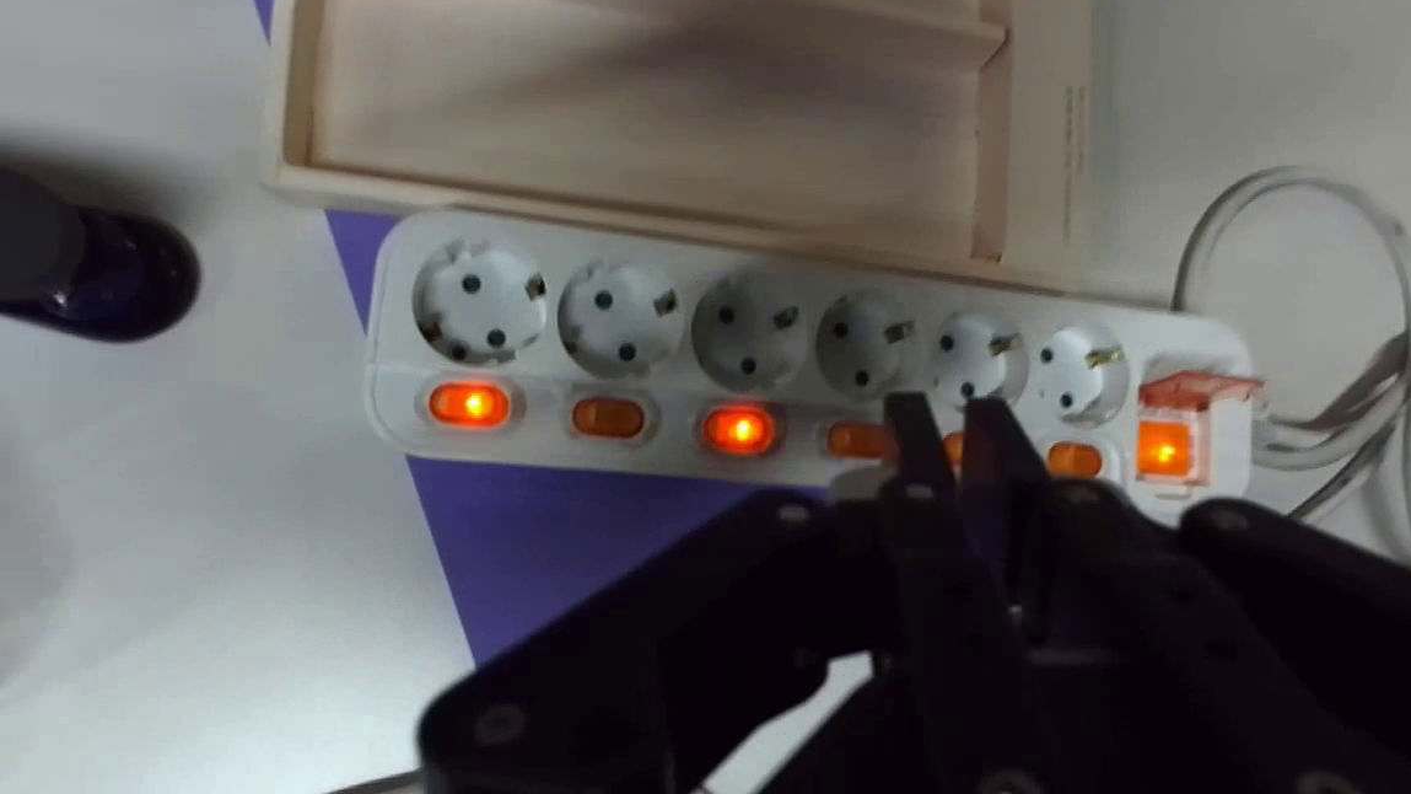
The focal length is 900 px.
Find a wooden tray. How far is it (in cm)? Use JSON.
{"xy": [766, 79], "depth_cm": 34.5}
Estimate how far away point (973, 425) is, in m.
0.167
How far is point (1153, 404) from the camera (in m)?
0.340
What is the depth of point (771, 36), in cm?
34.4
